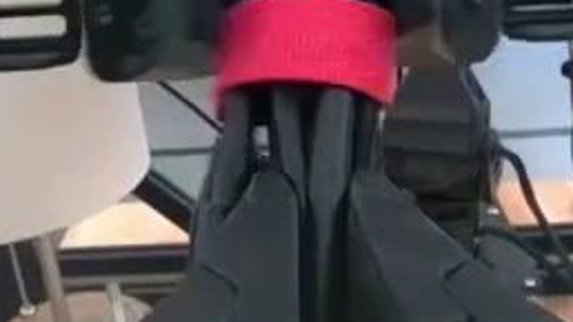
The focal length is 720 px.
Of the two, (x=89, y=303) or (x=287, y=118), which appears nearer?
(x=287, y=118)

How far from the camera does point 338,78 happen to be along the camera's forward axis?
103 mm

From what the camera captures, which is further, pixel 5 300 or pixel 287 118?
pixel 5 300

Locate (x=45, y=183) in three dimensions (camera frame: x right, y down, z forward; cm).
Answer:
(-13.2, 1.2, 38.8)

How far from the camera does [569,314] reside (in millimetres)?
581

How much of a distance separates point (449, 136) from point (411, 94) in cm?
4.1

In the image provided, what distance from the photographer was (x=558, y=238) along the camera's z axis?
2.097 feet

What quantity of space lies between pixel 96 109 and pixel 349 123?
315 mm

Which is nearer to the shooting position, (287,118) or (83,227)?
(287,118)

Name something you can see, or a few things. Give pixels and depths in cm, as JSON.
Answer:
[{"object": "red strap", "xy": [303, 47], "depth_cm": 10.3}]

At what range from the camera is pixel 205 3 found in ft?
0.40

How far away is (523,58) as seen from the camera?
3.54 m

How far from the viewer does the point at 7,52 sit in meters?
0.19

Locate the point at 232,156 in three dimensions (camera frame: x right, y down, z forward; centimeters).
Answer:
(-0.8, -0.1, 10.7)

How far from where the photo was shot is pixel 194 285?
0.234ft

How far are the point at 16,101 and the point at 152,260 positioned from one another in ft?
1.01

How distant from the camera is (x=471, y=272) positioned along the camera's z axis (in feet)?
0.25
